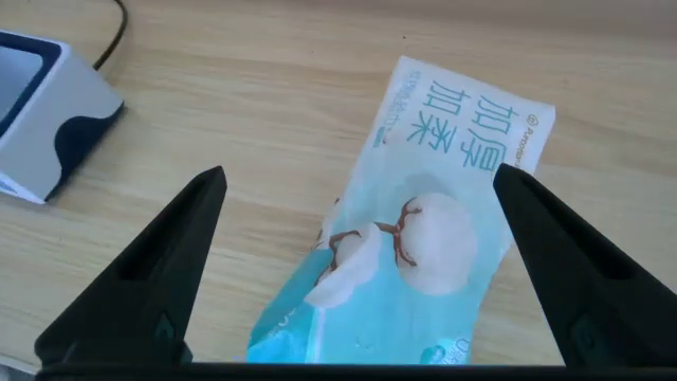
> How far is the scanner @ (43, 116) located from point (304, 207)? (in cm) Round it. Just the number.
20
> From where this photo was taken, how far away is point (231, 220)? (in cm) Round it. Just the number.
26
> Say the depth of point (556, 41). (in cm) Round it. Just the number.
31
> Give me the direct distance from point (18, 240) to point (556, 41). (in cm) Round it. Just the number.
48
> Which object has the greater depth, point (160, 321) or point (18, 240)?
point (18, 240)
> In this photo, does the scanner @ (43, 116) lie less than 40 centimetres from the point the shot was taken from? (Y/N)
Y
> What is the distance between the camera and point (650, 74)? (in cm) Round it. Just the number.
29
